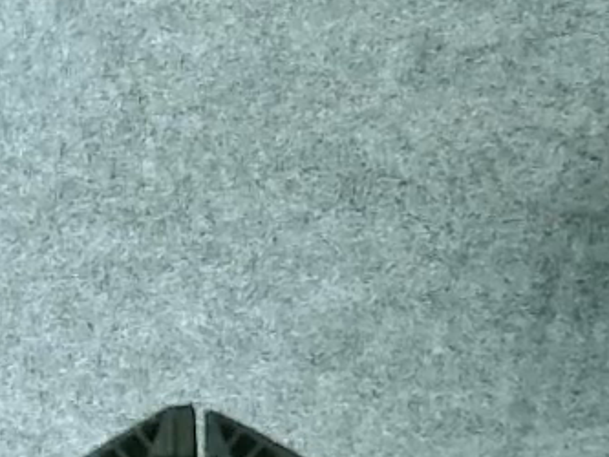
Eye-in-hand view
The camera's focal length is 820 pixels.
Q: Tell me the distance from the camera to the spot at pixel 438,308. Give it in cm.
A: 26.0 cm.
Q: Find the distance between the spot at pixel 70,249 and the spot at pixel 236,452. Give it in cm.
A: 18.6 cm.
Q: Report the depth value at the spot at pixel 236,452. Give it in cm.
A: 12.3 cm.
